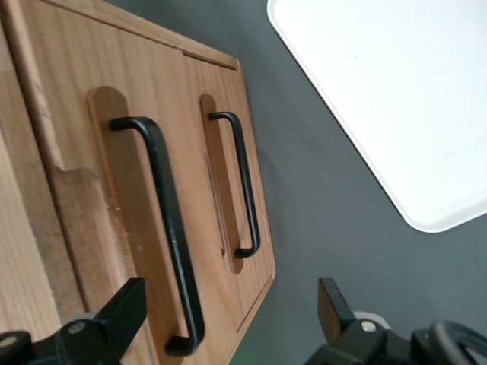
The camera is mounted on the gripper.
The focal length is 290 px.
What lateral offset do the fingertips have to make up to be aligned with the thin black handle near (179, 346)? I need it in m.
Left 0.039 metres
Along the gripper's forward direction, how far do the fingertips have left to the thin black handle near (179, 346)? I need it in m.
Around 0.046 metres
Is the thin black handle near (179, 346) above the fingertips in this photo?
No
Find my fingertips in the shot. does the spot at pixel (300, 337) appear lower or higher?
Lower
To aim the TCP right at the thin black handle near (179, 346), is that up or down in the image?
Down
